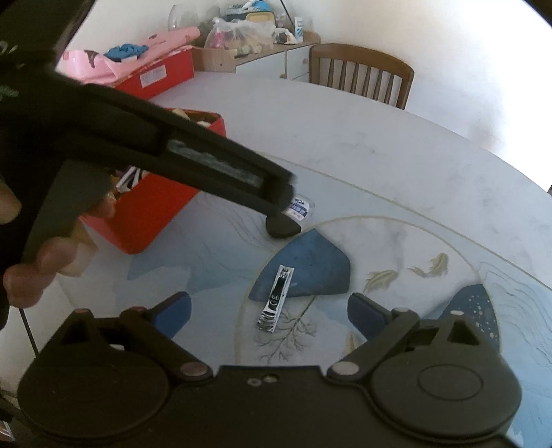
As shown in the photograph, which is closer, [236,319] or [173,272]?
[236,319]

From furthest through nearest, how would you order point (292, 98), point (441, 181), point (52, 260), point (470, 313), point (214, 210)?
point (292, 98)
point (441, 181)
point (214, 210)
point (470, 313)
point (52, 260)

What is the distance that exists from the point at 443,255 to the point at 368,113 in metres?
0.311

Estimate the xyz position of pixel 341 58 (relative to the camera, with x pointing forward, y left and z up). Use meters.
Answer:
(0.857, -0.297, 0.738)

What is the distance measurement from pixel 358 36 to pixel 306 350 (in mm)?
1173

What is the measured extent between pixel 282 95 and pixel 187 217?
35.4 centimetres

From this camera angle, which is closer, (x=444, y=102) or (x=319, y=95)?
(x=319, y=95)

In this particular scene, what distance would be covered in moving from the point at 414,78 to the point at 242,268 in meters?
1.099

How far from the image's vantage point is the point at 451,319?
7.5 centimetres

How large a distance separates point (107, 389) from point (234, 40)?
845mm

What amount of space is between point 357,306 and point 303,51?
3.496 feet

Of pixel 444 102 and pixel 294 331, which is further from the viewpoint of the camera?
pixel 444 102

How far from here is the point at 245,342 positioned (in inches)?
7.04

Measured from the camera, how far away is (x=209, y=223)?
254 mm

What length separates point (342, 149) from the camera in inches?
13.04

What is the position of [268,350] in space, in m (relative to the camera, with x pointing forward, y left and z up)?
(0.174, 0.001, -0.084)

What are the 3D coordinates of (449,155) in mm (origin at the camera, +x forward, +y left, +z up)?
(331, -294, 131)

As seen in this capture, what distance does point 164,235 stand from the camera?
24.7 cm

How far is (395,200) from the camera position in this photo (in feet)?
0.875

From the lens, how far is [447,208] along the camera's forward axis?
0.257 m

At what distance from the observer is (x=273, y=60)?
28.57 inches

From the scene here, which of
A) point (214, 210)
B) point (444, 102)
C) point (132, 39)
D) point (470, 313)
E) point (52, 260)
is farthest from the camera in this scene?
point (444, 102)

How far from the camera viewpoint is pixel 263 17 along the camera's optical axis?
73.1 cm
